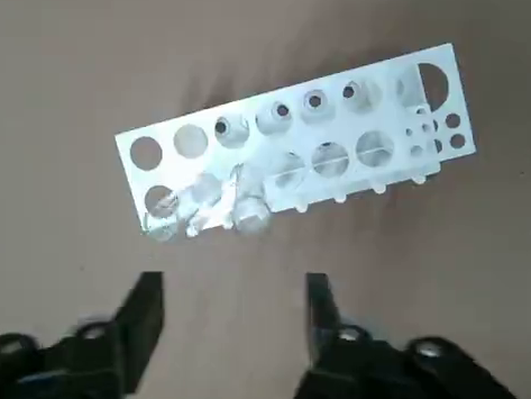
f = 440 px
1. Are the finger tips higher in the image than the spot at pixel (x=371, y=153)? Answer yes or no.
no
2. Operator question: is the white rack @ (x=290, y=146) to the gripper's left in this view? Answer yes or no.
no
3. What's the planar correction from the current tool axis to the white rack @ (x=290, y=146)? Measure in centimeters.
right: 2.6 and up: 3.8
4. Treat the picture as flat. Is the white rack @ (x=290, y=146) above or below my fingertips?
above
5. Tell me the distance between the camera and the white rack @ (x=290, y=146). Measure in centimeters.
27.7
